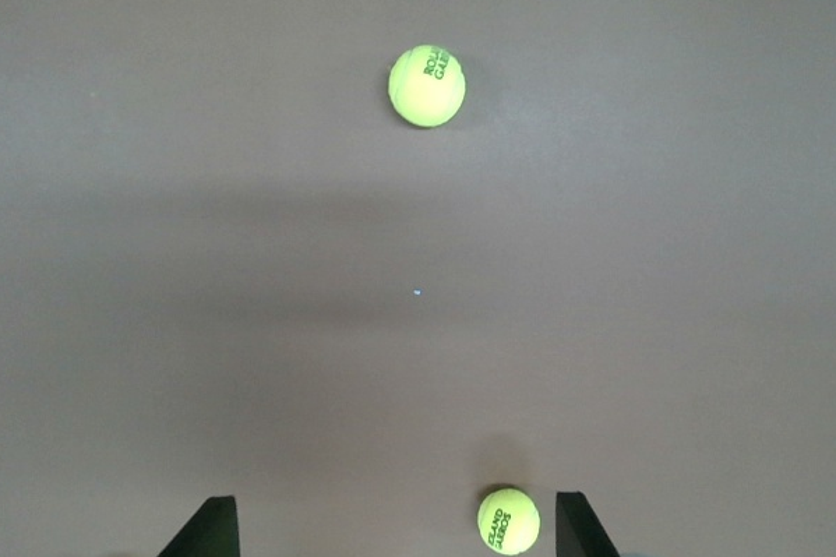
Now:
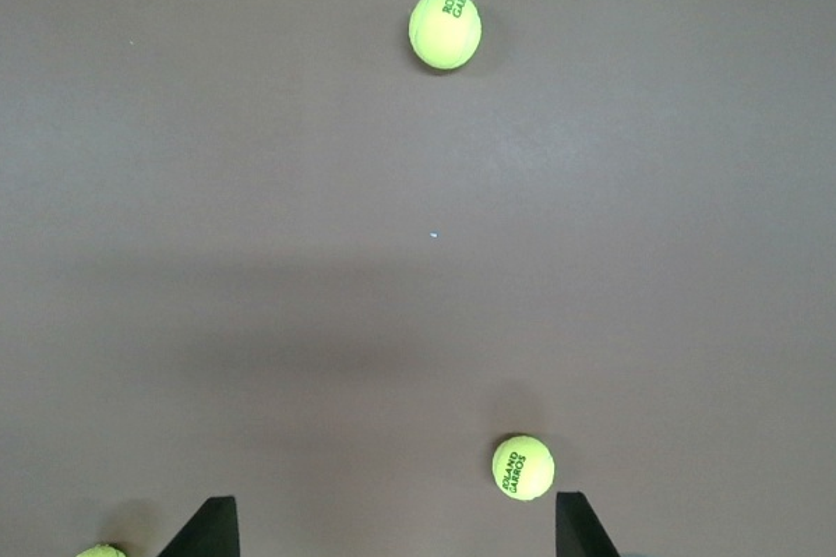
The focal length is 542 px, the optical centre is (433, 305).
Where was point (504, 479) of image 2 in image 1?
[489, 536]
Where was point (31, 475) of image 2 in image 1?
[7, 531]
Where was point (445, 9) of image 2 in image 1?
[427, 70]
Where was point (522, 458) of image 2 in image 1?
[507, 516]
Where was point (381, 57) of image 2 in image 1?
[360, 110]
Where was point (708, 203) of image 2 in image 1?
[698, 258]
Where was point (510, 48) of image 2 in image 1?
[495, 100]
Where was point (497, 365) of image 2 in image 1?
[482, 419]
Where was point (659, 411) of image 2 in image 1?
[645, 461]
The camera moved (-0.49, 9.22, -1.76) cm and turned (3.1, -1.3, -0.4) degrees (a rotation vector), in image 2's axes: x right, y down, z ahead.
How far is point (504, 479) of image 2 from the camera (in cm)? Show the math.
Same point in image 1: (489, 536)
Lens distortion: small
Corrected for the turn = (489, 536) rotated by (-3.1, 1.3, 0.4) degrees = (501, 573)
Parallax in y = 573 − 479 = 94 px
Pixels from centre = 573 − 305 = 268 px
Depth = (focal length × move down − pixels from centre × move ahead) ÷ parallax = (542 × 9.22 − 268 × (-1.76)) ÷ 94 = (4997.24 − (-471.68)) ÷ 94 = 5468.92 ÷ 94 = 58.2 cm
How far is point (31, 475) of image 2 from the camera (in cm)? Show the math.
Same point in image 1: (7, 531)
Lens distortion: small
Corrected for the turn = (7, 531) rotated by (-3.1, 1.3, 0.4) degrees = (15, 559)
Parallax in y = 559 − 475 = 84 px
Pixels from centre = 559 − 305 = 254 px
Depth = (focal length × move down − pixels from centre × move ahead) ÷ parallax = (542 × 9.22 − 254 × (-1.76)) ÷ 84 = (4997.24 − (-447.04)) ÷ 84 = 5444.28 ÷ 84 = 64.8 cm
